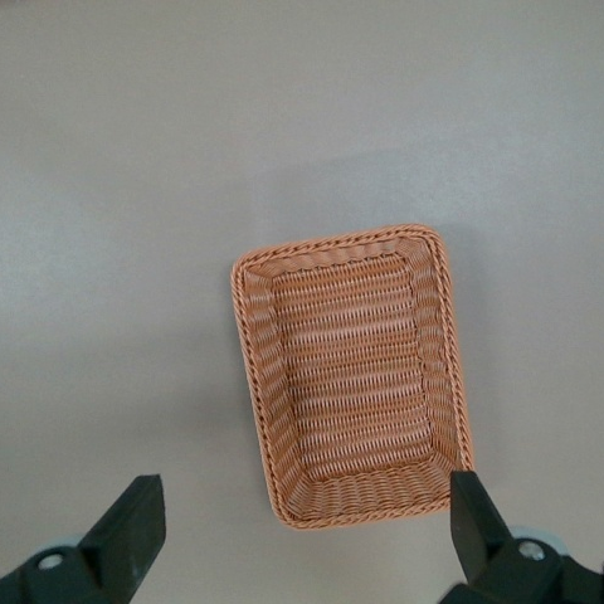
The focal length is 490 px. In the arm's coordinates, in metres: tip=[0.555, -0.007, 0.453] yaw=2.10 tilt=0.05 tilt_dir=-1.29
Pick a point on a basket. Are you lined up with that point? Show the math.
Basket: pixel (346, 317)
Going straight down, the gripper lands at: (346, 315)
Gap right in the image ≈ 0.000 m
Gap up in the image ≈ -0.002 m
Image right, in the arm's axes = (cos(yaw), sin(yaw)) = (cos(2.10), sin(2.10)) = (-0.505, 0.863)
Image up, in the arm's axes = (-sin(yaw), cos(yaw)) = (-0.863, -0.505)
Move = gap right × image right + gap up × image up = 0.000 × (-0.505, 0.863) + (-0.002) × (-0.863, -0.505) = (0.002, 0.001) m
Target = tip + move = (0.555, -0.007) + (0.002, 0.001) = (0.557, -0.006) m
Length of the move = √(0.002² + 0.001²) = 0.002 m
Lined up (within 0.02 m)? 0.002 < 0.02, so yes
